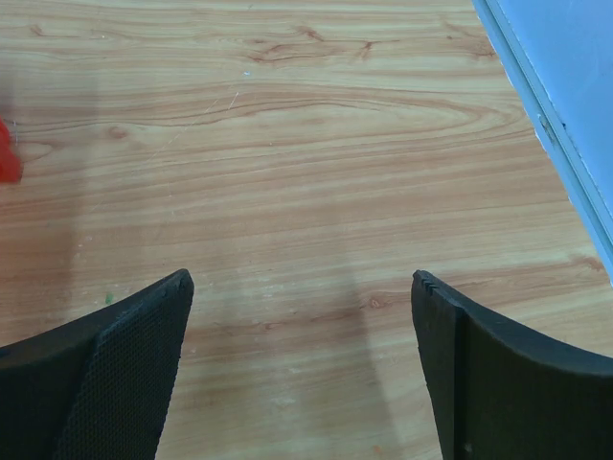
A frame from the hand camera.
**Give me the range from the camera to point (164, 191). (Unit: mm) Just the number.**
210

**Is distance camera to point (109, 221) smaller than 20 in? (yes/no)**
yes

